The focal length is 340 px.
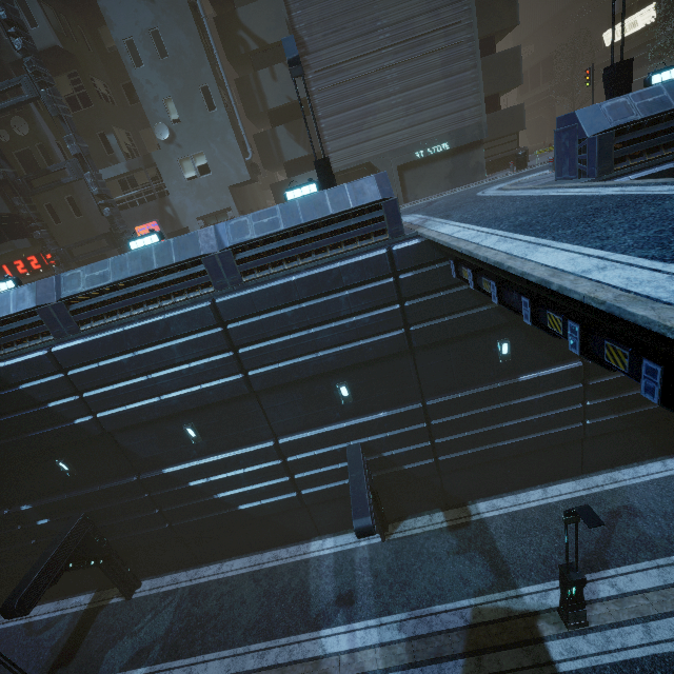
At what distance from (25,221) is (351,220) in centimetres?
2231

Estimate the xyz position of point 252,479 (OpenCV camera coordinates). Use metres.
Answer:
(-3.51, 5.90, 13.94)

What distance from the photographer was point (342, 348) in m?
11.8

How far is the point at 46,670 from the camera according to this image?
45.2 ft

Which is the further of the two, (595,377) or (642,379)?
(595,377)

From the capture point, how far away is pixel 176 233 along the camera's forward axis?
22.2 m

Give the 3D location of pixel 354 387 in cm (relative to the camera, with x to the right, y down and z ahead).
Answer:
(65, 188, 1265)

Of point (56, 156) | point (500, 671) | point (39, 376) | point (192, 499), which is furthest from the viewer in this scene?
point (56, 156)

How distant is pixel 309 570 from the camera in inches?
567

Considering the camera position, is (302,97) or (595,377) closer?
(595,377)

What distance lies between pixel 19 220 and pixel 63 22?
38.0ft

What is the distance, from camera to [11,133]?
774 inches

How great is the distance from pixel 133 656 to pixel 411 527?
1218cm

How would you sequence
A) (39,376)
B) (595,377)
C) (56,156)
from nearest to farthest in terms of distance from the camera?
(39,376), (595,377), (56,156)

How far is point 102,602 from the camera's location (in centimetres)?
1580

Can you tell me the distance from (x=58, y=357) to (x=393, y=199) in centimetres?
1238

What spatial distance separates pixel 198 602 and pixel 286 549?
414 centimetres

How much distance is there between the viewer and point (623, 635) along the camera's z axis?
9969 millimetres

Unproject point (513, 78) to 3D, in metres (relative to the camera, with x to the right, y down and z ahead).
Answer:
(10.84, -15.88, 20.70)

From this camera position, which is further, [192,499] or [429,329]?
[192,499]

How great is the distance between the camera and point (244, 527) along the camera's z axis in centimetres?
1527

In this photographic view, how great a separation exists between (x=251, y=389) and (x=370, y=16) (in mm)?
19284

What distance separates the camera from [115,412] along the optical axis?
1248cm
